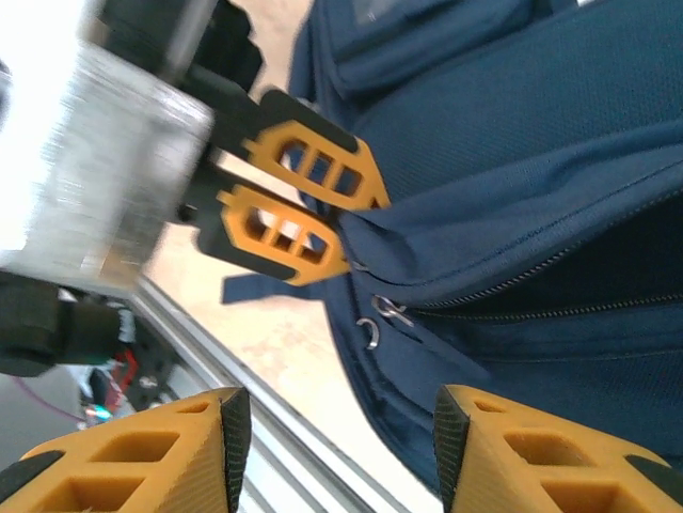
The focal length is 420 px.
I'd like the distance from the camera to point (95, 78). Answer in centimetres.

The camera is 6.5 cm from point (95, 78).

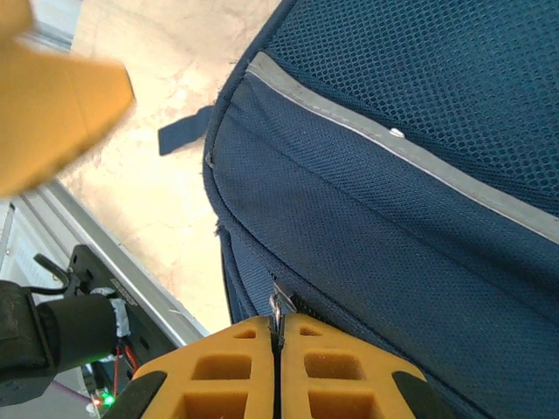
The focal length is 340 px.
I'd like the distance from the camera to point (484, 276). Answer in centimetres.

The camera is 8.7 cm from point (484, 276).

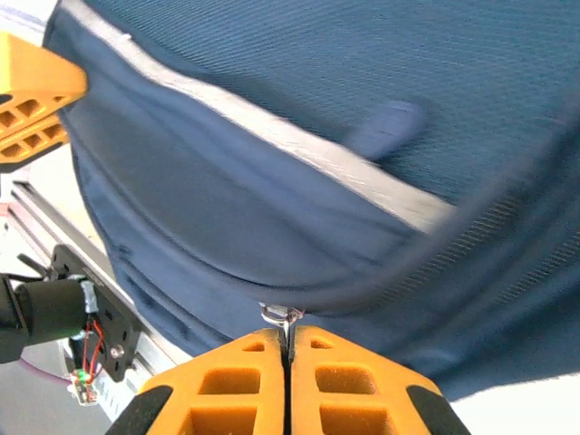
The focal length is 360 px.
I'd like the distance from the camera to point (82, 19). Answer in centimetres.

The camera is 18.9 cm from point (82, 19).

